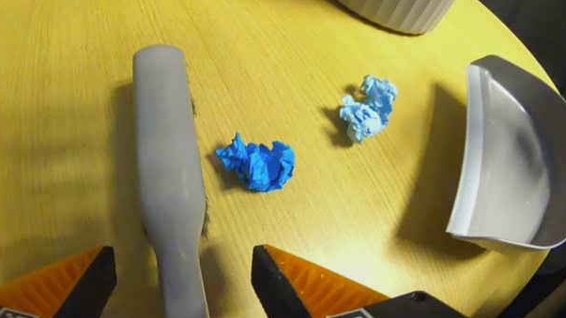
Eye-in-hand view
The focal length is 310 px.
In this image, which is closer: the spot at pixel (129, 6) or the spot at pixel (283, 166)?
the spot at pixel (283, 166)

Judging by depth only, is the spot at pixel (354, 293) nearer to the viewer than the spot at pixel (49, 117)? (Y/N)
Y

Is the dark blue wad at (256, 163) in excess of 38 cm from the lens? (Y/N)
N

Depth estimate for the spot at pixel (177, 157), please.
14.1 cm

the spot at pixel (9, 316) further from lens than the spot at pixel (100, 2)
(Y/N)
N

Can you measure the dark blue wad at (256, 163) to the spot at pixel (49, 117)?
16.7 cm

